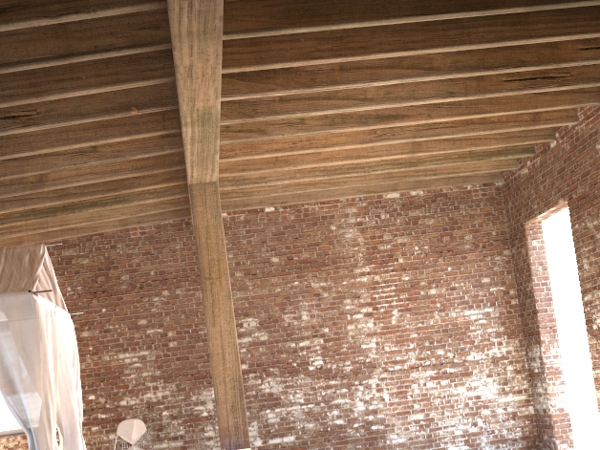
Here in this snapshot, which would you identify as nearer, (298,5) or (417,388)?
(298,5)

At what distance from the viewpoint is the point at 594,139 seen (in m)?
8.84

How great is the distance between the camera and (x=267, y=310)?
10.8m

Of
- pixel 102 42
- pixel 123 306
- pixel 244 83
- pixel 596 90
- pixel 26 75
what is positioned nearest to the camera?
pixel 102 42

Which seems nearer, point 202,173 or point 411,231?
point 202,173

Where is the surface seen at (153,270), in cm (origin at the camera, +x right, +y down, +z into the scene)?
(-188, 59, 1078)

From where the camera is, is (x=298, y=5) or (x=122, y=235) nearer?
(x=298, y=5)

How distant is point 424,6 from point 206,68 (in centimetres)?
157

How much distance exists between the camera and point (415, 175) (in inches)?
422

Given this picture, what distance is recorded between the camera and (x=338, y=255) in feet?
36.3

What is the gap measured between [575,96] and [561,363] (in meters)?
3.58

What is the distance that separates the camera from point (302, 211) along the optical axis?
36.5 feet

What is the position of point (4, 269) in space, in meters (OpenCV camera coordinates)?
(-2.70, 0.41, 7.66)

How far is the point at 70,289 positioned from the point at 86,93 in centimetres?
485

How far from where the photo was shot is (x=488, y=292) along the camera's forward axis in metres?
11.2

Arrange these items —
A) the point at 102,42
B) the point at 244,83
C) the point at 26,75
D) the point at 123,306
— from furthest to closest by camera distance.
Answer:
1. the point at 123,306
2. the point at 244,83
3. the point at 26,75
4. the point at 102,42

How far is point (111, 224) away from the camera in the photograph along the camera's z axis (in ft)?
35.4

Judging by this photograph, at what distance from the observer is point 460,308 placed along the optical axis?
11.1 meters

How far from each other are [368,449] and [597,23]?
597 cm

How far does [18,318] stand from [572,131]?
237 inches

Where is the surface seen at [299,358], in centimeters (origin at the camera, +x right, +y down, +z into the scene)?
(0, 172, 1075)

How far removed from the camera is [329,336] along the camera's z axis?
1084 centimetres

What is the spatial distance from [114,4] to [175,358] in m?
6.19
